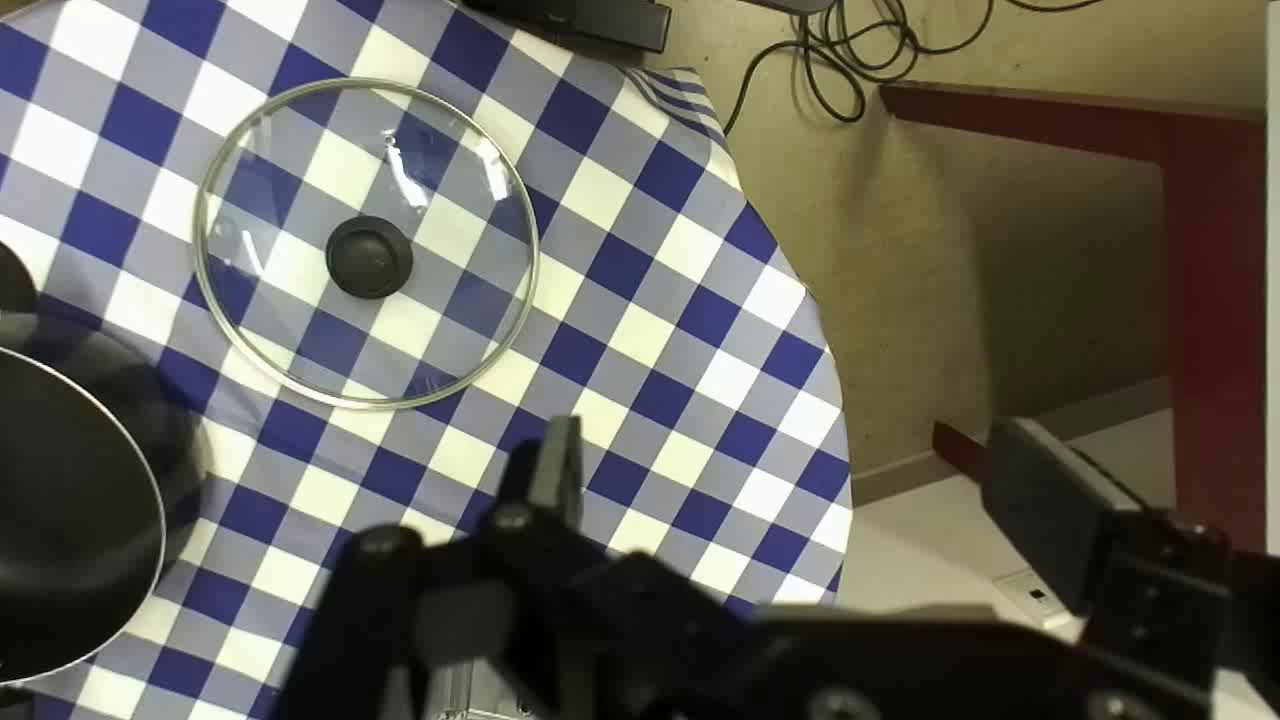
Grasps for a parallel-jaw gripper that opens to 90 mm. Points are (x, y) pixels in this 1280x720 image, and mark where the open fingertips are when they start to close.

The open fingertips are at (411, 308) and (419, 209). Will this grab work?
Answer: No

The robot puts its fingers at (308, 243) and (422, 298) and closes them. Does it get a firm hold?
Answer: Yes

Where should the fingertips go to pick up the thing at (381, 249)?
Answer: [[339, 208], [409, 298]]

